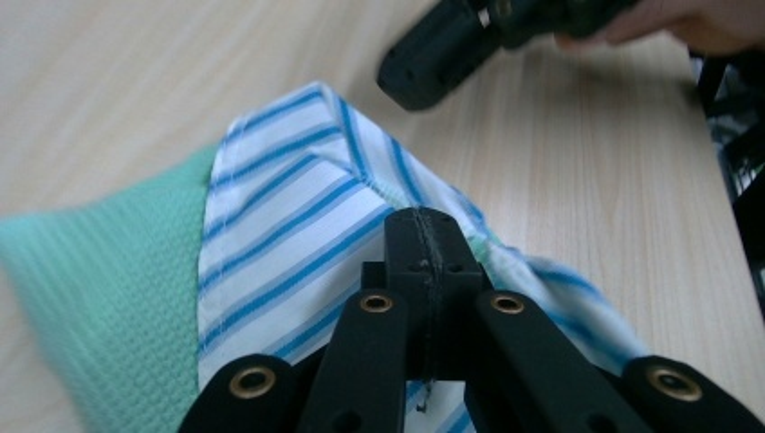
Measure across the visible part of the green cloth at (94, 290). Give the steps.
Actual span: about 5.7 cm
Edges: (17, 290), (195, 290)
Apparent span = 195 - 17 = 178 px
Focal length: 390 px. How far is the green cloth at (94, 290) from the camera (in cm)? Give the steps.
Depth = focal length * actual span / apparent span = 390 * 5.7 / 178 = 12.5 cm
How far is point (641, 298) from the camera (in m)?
0.160
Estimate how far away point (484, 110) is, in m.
0.199
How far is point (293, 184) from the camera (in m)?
0.150
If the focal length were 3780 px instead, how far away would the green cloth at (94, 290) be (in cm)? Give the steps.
Depth = focal length * actual span / apparent span = 3780 * 5.7 / 178 = 121.0 cm
